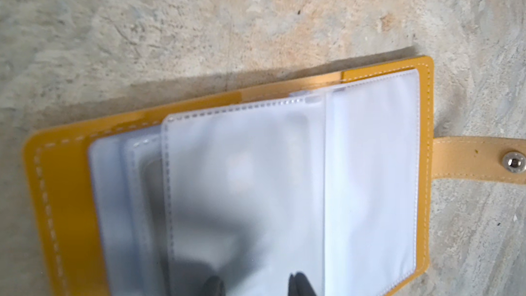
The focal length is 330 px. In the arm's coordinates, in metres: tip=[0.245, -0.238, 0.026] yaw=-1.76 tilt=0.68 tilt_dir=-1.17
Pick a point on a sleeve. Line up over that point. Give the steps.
Sleeve: at (244, 188)
Where the gripper would land: (237, 264)
Offset right in the image ≈ 0.003 m
Offset up in the image ≈ 0.024 m
Image right, in the arm's axes = (cos(yaw), sin(yaw)) = (cos(-1.76), sin(-1.76)) = (-0.188, -0.982)
Image up, in the arm's axes = (-sin(yaw), cos(yaw)) = (0.982, -0.188)
Move = offset right * image right + offset up * image up = 0.003 * (-0.188, -0.982) + 0.024 * (0.982, -0.188) = (0.023, -0.007) m
Target = tip + move = (0.245, -0.238) + (0.023, -0.007) = (0.268, -0.245) m
Length of the move = sqrt(0.023^2 + (-0.007)^2) = 0.024 m
Lined up before the move (within 0.02 m)? 0.024 >= 0.02, so no
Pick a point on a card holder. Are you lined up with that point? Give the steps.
Card holder: at (56, 197)
Where the gripper would land: (237, 264)
Offset right in the image ≈ -0.048 m
Offset up in the image ≈ 0.032 m
Image right, in the arm's axes = (cos(yaw), sin(yaw)) = (cos(-1.76), sin(-1.76)) = (-0.188, -0.982)
Image up, in the arm's axes = (-sin(yaw), cos(yaw)) = (0.982, -0.188)
Move = offset right * image right + offset up * image up = -0.048 * (-0.188, -0.982) + 0.032 * (0.982, -0.188) = (0.040, 0.041) m
Target = tip + move = (0.245, -0.238) + (0.040, 0.041) = (0.285, -0.197) m
Length of the move = sqrt(0.040^2 + 0.041^2) = 0.057 m
Lined up (within 0.02 m)? 0.057 >= 0.02, so no
